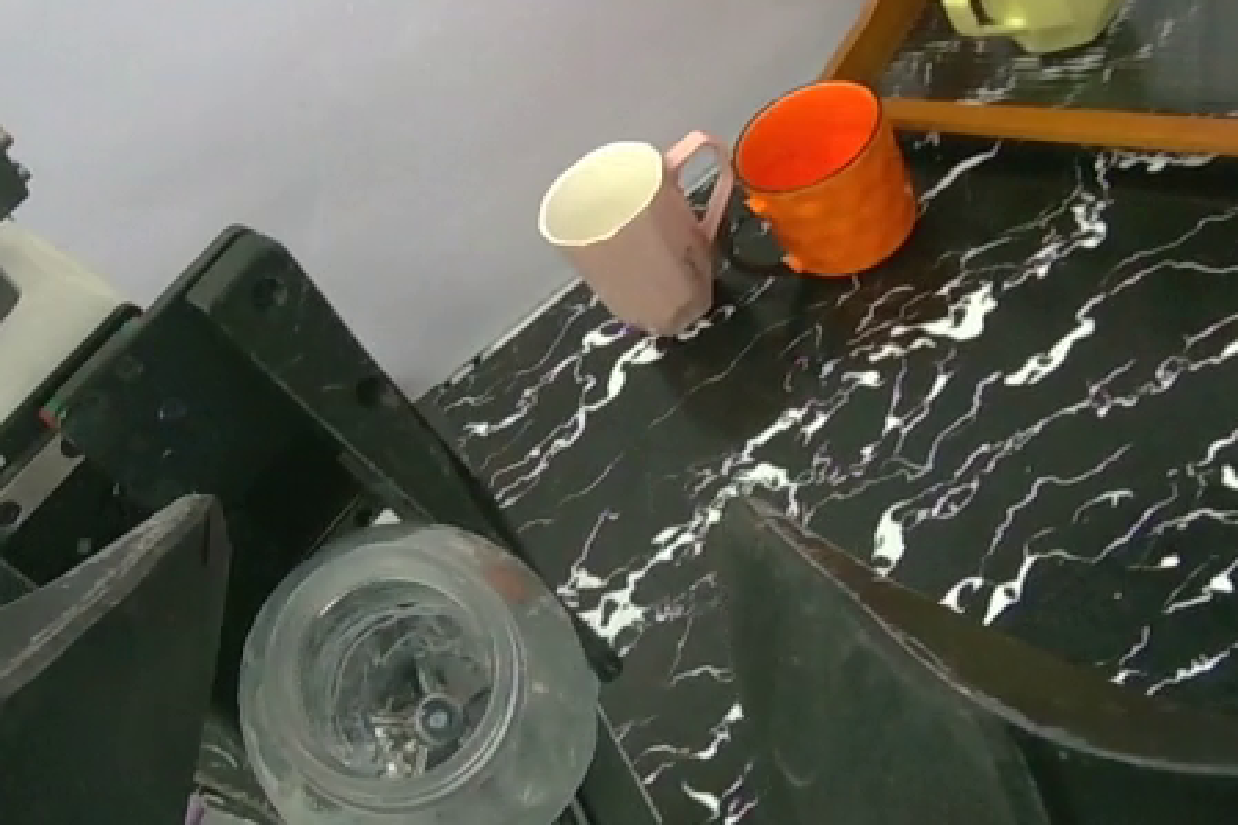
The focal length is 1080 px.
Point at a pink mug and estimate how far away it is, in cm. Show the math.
Position in the image: (619, 216)
Edge pixels: (541, 206), (711, 239)
Apparent span = sqrt((711 - 541)^2 + (239 - 206)^2) = 173 px
Real span: about 10.9 cm
Distance = focal length * real span / apparent span = 1080 * 10.9 / 173 = 68.0 cm
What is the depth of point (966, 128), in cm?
65.1
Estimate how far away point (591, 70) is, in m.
0.77
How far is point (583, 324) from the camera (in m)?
0.77
